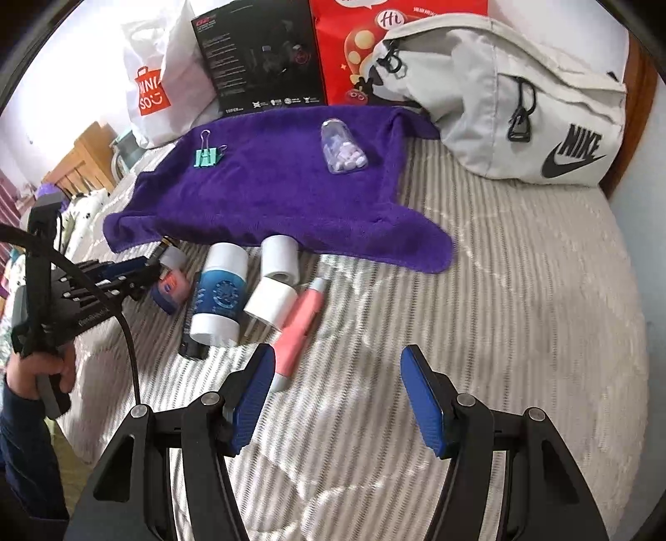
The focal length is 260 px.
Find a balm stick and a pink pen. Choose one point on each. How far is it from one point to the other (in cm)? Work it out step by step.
Balm stick: pixel (219, 300), depth ≈ 16.4 cm
Pink pen: pixel (298, 329), depth ≈ 16.8 cm
Offset in the image plane ≈ 5.9 cm
Depth offset = 16.8 − 16.4 = 0.4 cm
Straight-line distance = √(offset in the image plane² + depth offset²) = √(5.9² + 0.4²) = 5.9 cm
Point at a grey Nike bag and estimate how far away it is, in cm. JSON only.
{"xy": [520, 104], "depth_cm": 14.4}
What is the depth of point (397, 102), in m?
0.29
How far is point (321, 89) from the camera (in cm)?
32.0
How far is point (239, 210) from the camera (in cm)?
24.3
